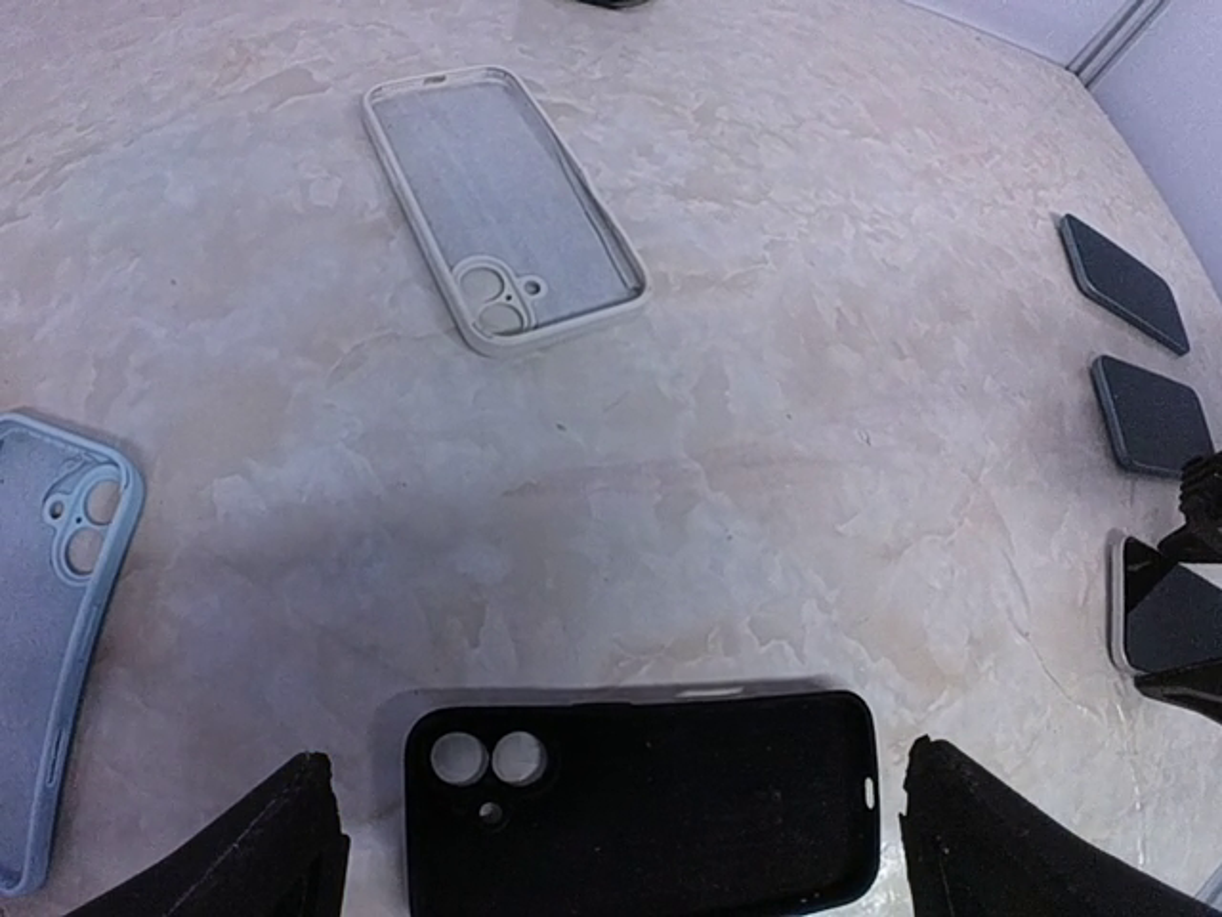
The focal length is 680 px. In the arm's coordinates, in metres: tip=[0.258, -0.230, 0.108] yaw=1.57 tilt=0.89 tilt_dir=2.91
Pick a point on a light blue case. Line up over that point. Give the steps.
Light blue case: at (48, 612)
Where the gripper would land: (525, 763)
Error right in the picture ≈ -0.157 m
Error up in the picture ≈ 0.030 m
Picture right, in the arm's axes = (cos(yaw), sin(yaw)) = (cos(1.57), sin(1.57)) = (0.001, 1.000)
Picture up, in the arm's axes = (-sin(yaw), cos(yaw)) = (-1.000, 0.001)
Move = error right × picture right + error up × picture up = -0.157 × (0.001, 1.000) + 0.030 × (-1.000, 0.001) = (-0.030, -0.157) m
Target = tip + move = (0.258, -0.230) + (-0.030, -0.157) = (0.228, -0.387) m
Distance to move = √((-0.030)² + (-0.157)²) = 0.160 m
Lined up already (within 0.02 m)? 0.160 ≥ 0.02, so no
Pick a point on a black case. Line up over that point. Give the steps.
Black case: at (640, 803)
Where the gripper would land: (525, 763)
Error right in the picture ≈ 0.034 m
Error up in the picture ≈ -0.013 m
Picture right, in the arm's axes = (cos(yaw), sin(yaw)) = (cos(1.57), sin(1.57)) = (0.001, 1.000)
Picture up, in the arm's axes = (-sin(yaw), cos(yaw)) = (-1.000, 0.001)
Move = error right × picture right + error up × picture up = 0.034 × (0.001, 1.000) + (-0.013) × (-1.000, 0.001) = (0.013, 0.034) m
Target = tip + move = (0.258, -0.230) + (0.013, 0.034) = (0.271, -0.196) m
Distance to move = √(0.013² + 0.034²) = 0.036 m
Lined up already (within 0.02 m)? 0.036 ≥ 0.02, so no
